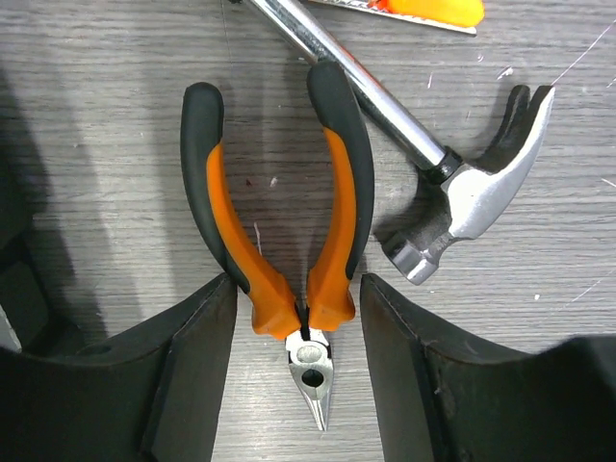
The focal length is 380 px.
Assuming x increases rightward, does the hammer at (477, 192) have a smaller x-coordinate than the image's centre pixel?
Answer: no
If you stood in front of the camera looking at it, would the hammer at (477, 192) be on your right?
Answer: no
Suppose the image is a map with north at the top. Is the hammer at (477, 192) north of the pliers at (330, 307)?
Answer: yes
